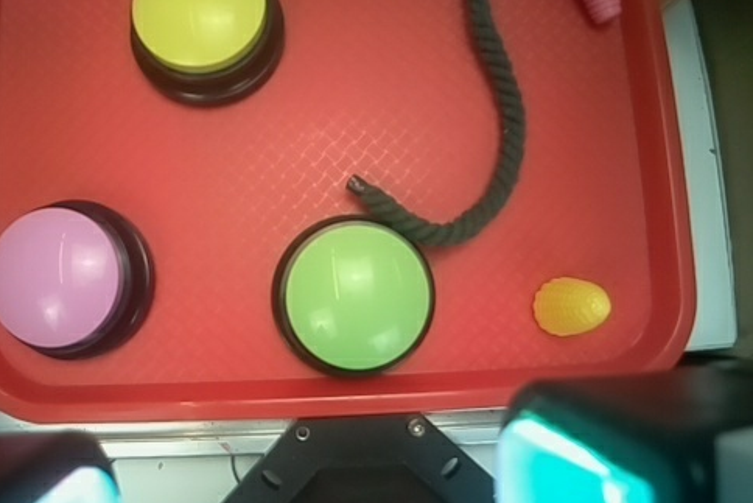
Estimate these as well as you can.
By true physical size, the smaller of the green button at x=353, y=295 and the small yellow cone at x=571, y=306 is the small yellow cone.
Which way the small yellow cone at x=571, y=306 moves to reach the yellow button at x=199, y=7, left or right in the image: left.
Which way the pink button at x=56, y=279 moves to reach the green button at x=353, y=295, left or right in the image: right.
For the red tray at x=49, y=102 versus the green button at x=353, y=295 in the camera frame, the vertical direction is up.
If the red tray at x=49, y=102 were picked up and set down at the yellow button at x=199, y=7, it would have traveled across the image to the right.
